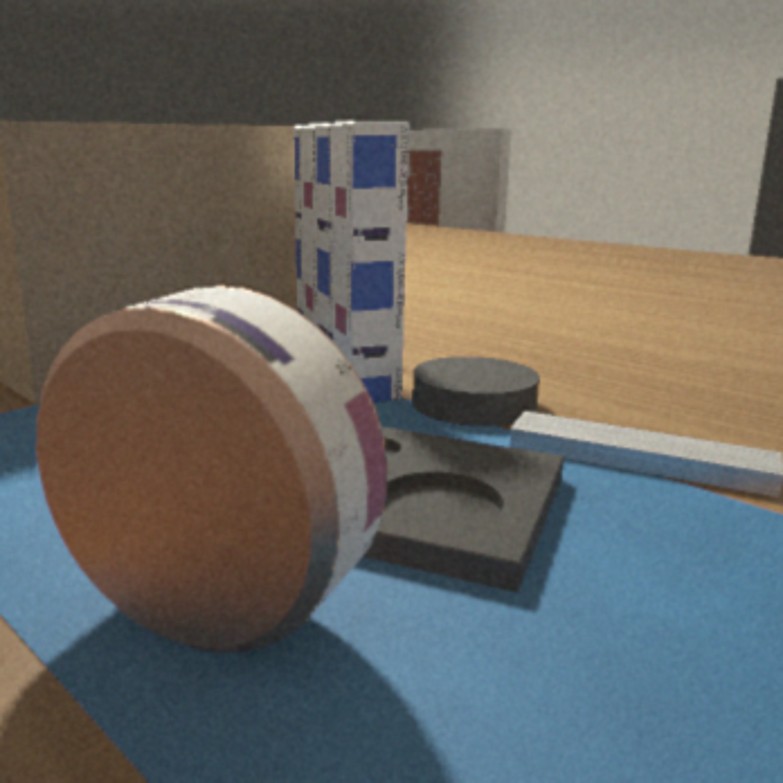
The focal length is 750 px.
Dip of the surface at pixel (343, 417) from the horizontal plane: 62 deg
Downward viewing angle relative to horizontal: 18 deg
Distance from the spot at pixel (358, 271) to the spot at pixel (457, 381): 67 mm
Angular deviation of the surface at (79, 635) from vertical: 90 deg
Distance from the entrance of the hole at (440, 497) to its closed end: 6 mm
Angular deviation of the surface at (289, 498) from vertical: 0 deg
